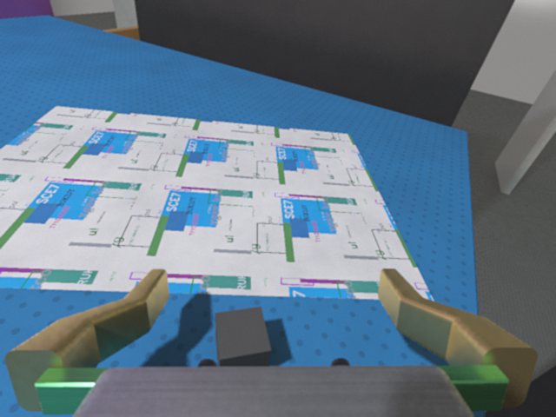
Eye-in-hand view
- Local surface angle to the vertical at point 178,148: 90 deg
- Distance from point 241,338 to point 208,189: 0.130 meters
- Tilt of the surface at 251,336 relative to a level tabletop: 0 deg
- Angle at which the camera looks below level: 39 deg
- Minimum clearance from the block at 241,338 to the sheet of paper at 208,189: 0.020 meters
